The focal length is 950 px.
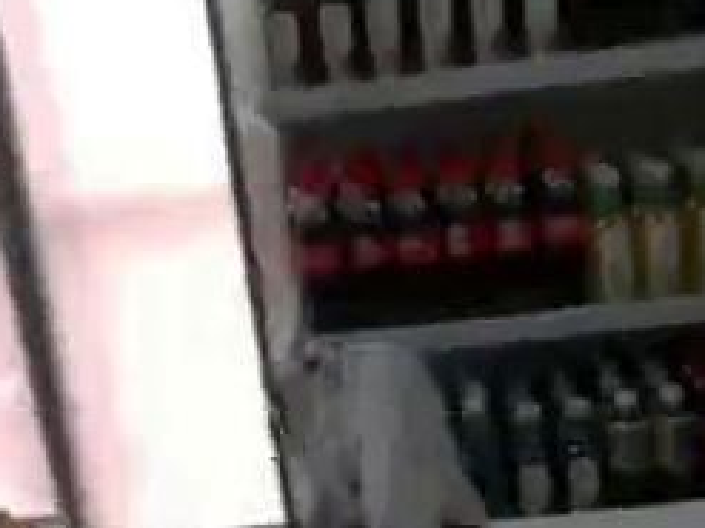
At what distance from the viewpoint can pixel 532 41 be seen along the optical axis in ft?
4.427

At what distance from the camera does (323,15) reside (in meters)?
1.353

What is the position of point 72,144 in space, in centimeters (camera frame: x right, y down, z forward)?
(-59.6, -25.3, 201.8)

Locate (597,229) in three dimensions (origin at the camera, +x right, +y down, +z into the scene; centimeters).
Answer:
(35.4, -4.8, 136.4)

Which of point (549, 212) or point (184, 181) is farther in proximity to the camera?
point (184, 181)

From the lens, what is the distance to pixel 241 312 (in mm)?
2061

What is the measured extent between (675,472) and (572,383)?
0.672ft

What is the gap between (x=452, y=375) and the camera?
5.049 feet

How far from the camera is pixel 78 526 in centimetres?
215.8

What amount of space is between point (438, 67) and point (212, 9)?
0.335m

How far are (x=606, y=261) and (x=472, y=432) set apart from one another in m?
0.319

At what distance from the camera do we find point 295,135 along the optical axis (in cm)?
169.2

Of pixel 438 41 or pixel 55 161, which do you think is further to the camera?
pixel 55 161

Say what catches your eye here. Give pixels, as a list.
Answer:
- grey cloth (383,435)

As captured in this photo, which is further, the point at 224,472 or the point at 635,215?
the point at 224,472

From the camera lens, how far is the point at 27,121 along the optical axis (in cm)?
201.5

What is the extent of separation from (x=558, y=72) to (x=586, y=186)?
0.169m

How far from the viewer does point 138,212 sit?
6.676ft
